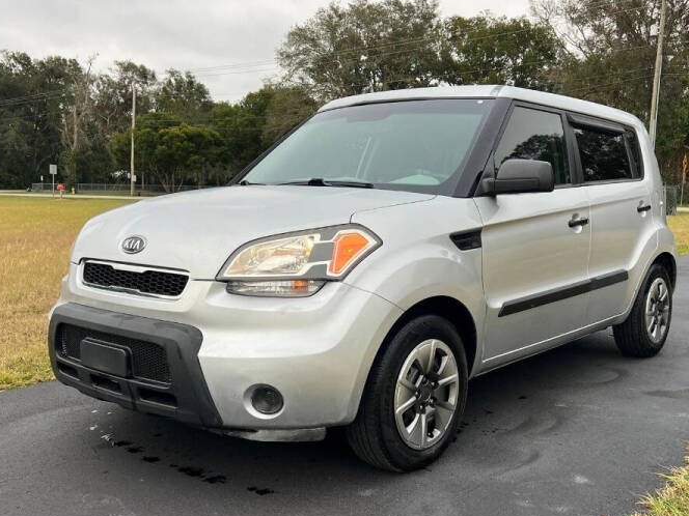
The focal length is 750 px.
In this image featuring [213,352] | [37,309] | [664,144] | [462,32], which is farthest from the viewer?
[462,32]

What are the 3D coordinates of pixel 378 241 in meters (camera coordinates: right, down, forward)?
(0.14, -0.07, 3.21)

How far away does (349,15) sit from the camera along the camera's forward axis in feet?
187

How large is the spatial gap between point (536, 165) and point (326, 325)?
149cm

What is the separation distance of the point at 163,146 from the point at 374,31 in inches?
884

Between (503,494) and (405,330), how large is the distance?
2.73 feet

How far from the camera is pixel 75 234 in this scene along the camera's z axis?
18407mm

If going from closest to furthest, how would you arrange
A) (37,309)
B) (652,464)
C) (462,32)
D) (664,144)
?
(652,464), (37,309), (664,144), (462,32)

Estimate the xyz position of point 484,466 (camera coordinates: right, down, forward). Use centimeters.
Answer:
(66, 99, 353)

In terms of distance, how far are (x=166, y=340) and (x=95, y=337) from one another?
468 millimetres

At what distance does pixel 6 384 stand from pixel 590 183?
13.1 ft

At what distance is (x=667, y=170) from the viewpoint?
4329 cm

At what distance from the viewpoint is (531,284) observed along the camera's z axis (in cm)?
407

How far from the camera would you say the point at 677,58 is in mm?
43373

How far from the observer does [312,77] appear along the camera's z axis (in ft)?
188

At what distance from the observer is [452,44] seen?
59264mm

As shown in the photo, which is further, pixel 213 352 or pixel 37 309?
pixel 37 309

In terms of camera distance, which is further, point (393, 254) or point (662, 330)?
point (662, 330)

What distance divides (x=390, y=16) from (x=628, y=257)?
55754 mm

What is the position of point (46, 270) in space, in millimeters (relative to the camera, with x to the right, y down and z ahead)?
(-4186, 185, 10724)

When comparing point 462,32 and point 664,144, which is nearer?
point 664,144

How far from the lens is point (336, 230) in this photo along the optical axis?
3.16 meters

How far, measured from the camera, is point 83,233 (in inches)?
150
